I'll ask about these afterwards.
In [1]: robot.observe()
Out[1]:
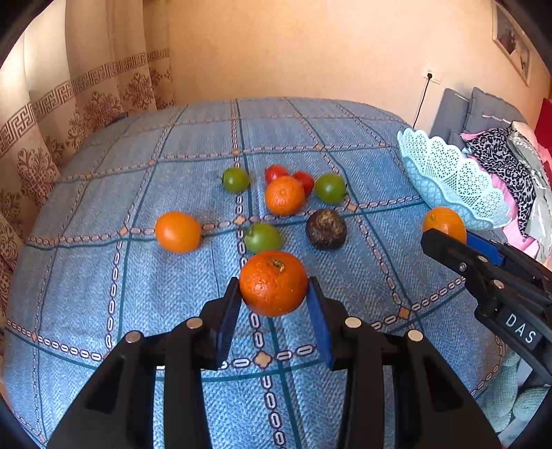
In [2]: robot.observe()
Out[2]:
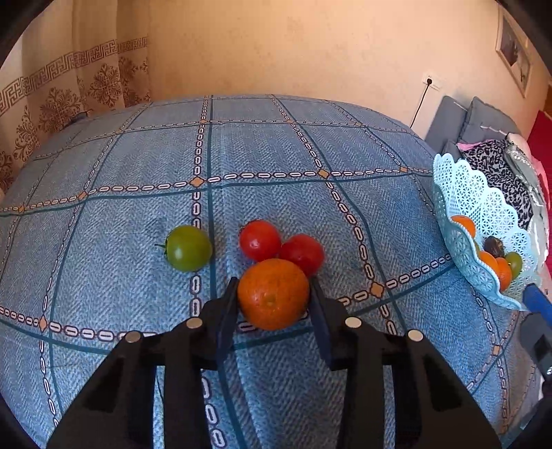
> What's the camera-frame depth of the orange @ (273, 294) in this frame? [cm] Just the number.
9.6
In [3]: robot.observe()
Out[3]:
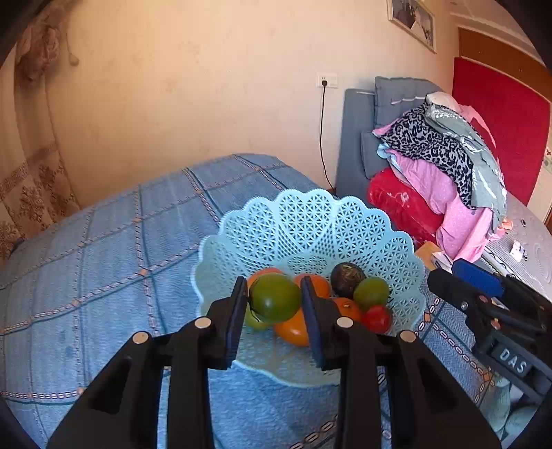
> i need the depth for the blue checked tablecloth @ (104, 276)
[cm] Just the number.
22.1
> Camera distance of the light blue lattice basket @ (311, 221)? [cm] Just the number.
26.3
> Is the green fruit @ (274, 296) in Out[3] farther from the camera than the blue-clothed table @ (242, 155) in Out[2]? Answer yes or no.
no
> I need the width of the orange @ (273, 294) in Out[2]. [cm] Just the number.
3.7
